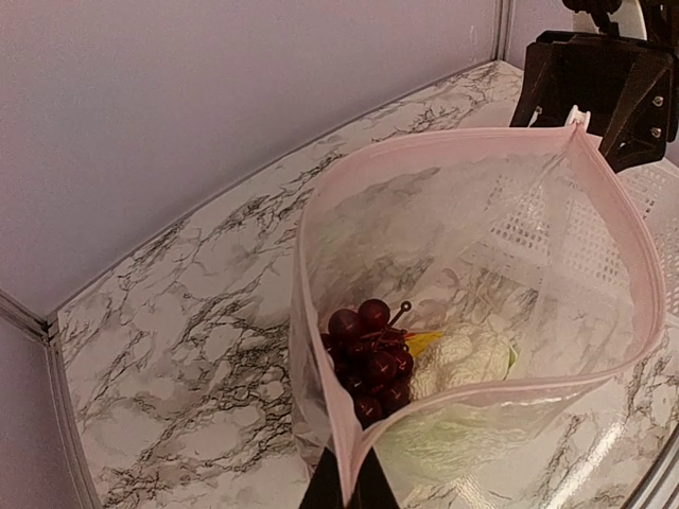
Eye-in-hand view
Tell me the distance from the camera to the spot at 359,70. Report lengths in centimeters. Number only.
60.1
depth check: the spot at 66,420 vs the spot at 493,489, which is farther
spot at 66,420
Depth of the spot at 191,99 from the viewer? Report lengths in centimeters. Number only.
46.5
Tell me how far into the scene the spot at 552,347 sits, measured from the camera. Report lengths in centimeters. Number only.
24.8
What's the z-distance of the spot at 260,216 from the camera? Report lengths in centimeters. Number only.
53.4
Please report the distance between the lens and the spot at 154,349. Report lengths in centimeters. Number only.
42.9
Now find how far the spot at 359,70 is from the spot at 552,347. Report lengths in centimeters. Number only.
56.8
Tell me the distance between the spot at 154,349 and the spot at 191,99. Report lengths in centimeters. Number only.
36.5
